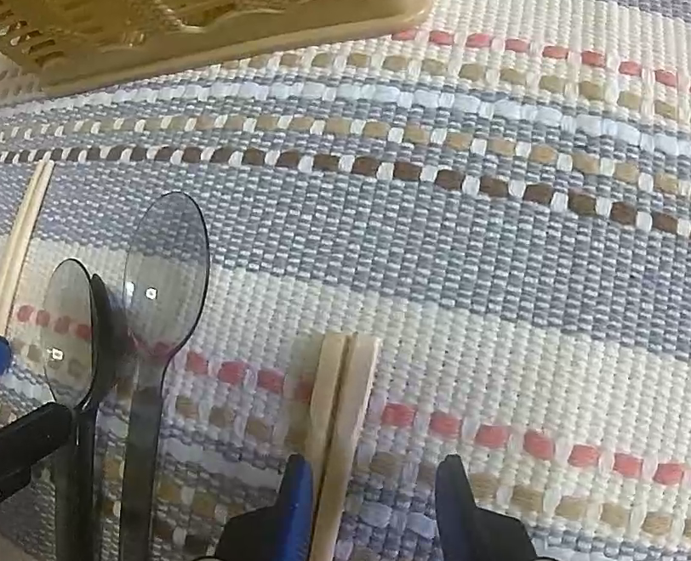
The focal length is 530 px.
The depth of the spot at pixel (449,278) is 14.3 centimetres.
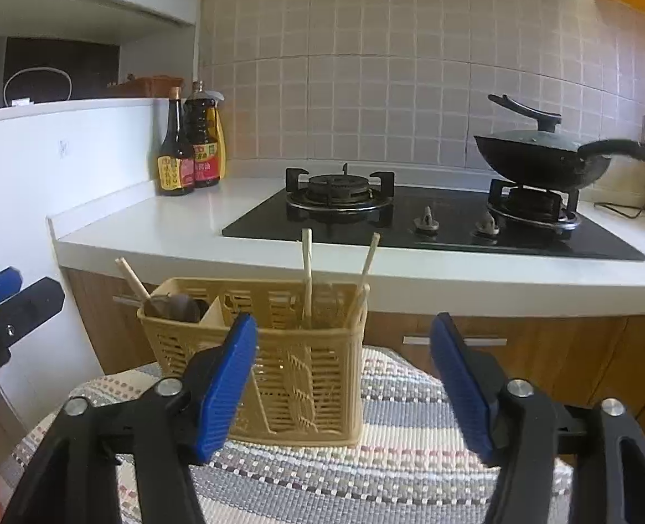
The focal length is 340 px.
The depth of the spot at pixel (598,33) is 58.6 centimetres.
